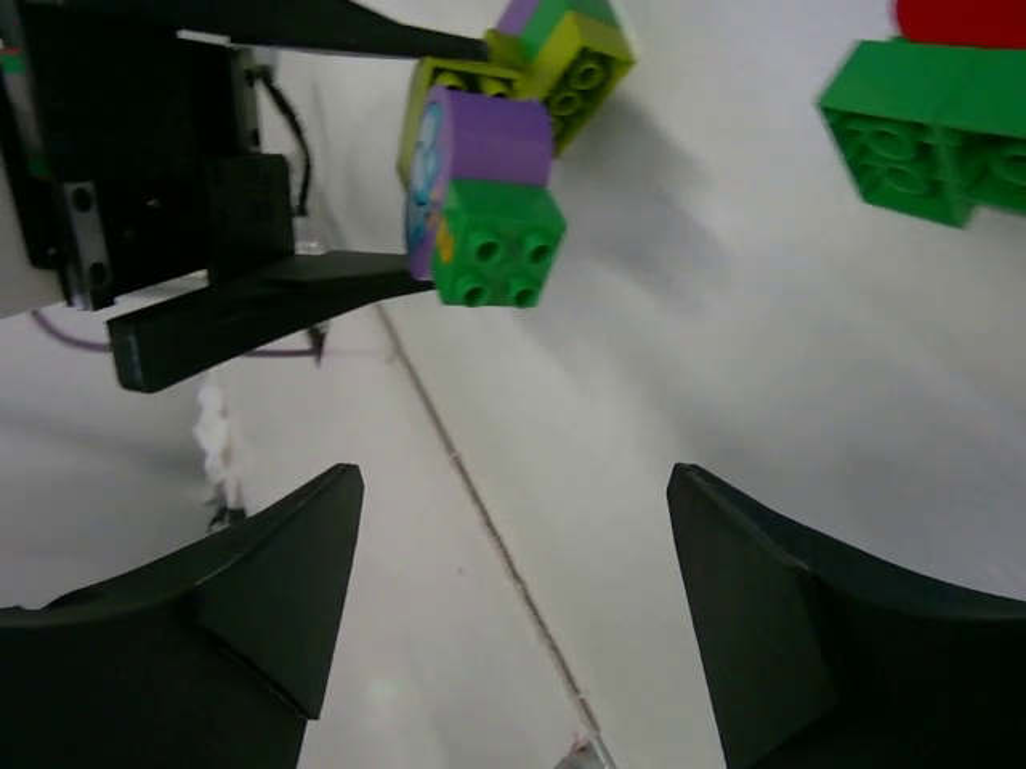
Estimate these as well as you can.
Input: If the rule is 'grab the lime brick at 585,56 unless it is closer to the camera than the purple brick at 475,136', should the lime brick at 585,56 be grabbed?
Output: yes
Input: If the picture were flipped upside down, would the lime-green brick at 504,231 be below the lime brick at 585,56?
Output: no
